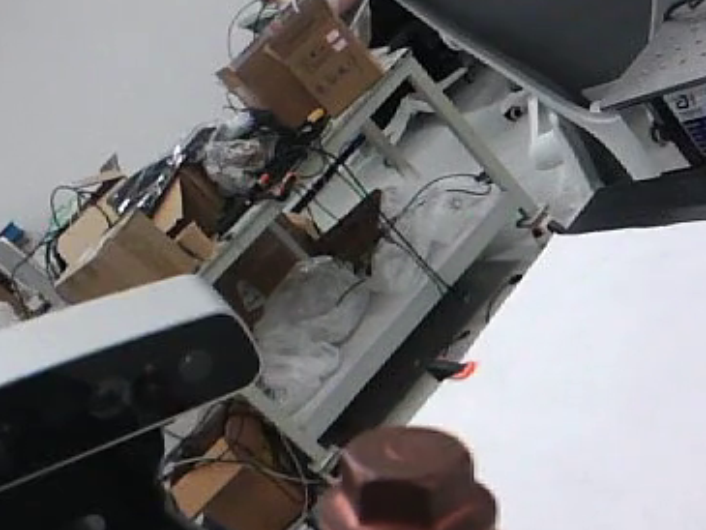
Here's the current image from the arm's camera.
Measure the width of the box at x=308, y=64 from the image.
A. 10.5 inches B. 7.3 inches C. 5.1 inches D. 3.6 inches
A. 10.5 inches
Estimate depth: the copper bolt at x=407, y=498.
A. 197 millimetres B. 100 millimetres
B. 100 millimetres
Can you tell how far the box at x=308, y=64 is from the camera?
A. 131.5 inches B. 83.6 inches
B. 83.6 inches
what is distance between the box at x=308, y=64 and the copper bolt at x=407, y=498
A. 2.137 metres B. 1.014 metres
A. 2.137 metres
